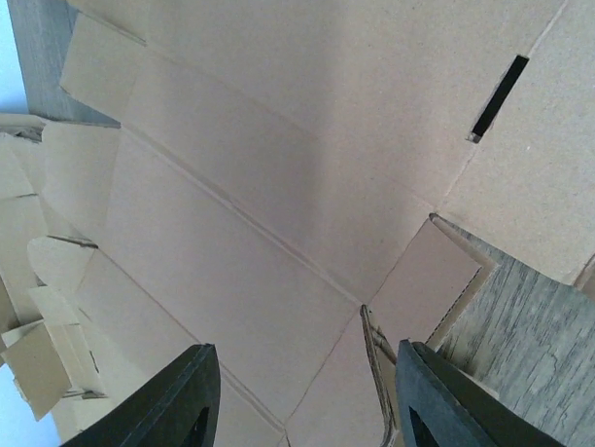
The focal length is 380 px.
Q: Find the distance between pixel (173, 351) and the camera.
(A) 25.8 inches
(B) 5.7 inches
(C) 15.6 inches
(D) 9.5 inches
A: (D)
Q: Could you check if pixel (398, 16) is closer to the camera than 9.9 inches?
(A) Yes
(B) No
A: (A)
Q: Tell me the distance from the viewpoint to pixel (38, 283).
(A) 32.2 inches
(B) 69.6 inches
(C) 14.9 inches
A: (C)
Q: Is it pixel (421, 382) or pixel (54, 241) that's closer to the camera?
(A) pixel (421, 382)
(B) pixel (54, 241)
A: (A)
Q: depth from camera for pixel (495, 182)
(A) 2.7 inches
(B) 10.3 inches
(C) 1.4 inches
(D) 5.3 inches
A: (D)
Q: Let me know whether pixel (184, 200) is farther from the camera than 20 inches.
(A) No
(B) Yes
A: (A)
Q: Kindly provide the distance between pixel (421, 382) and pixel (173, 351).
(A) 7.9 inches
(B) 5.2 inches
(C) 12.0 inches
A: (A)
